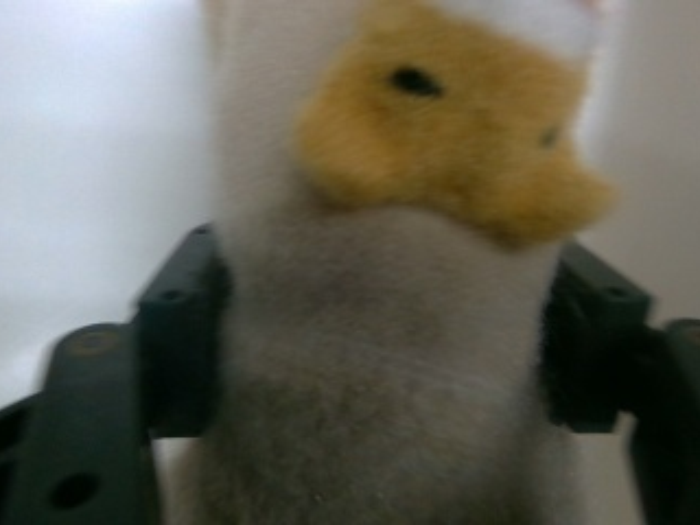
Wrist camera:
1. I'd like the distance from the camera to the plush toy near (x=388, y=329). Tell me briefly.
The camera is separated from the plush toy near (x=388, y=329) by 2.9in.
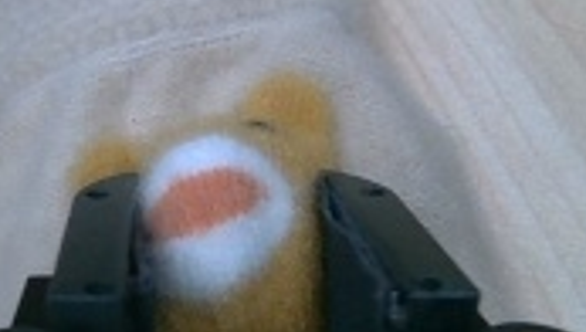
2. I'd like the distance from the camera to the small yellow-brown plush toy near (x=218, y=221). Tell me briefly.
The camera is separated from the small yellow-brown plush toy near (x=218, y=221) by 3.3in.
